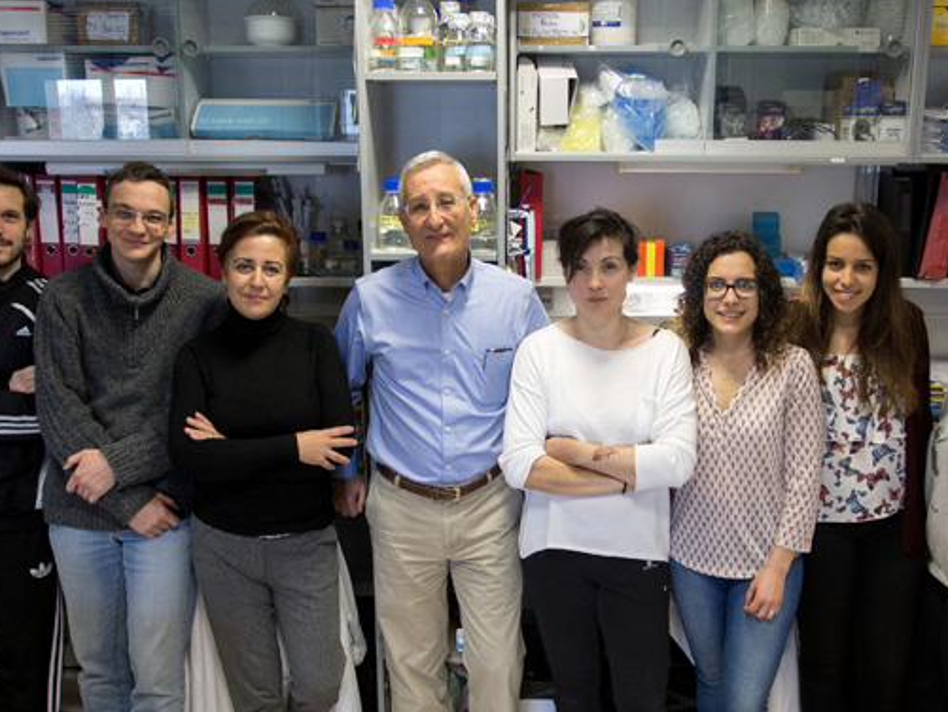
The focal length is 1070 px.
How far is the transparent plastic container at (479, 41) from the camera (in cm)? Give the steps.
Opposite edges: (482, 10), (481, 71)
True size ≈ 15.9 cm
Size in the image = √((482 - 481)² + (71 - 10)²) = 61 px
Depth = focal length · true size / size in the image = 1070 · 15.9 / 61 = 278.9 cm
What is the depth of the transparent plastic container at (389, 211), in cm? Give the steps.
Opposite edges: (391, 178), (391, 254)
True size ≈ 20.9 cm
Size in the image = 254 - 178 = 76 px
Depth = focal length · true size / size in the image = 1070 · 20.9 / 76 = 294.2 cm
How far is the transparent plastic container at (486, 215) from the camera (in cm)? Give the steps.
Opposite edges: (487, 178), (483, 260)
True size ≈ 22.7 cm
Size in the image = √((487 - 483)² + (260 - 178)²) = 82 px
Depth = focal length · true size / size in the image = 1070 · 22.7 / 82 = 296.2 cm
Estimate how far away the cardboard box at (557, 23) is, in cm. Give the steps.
Opposite edges: (516, 23), (589, 23)
True size ≈ 20.8 cm
Size in the image = 589 - 516 = 73 px
Depth = focal length · true size / size in the image = 1070 · 20.8 / 73 = 304.9 cm
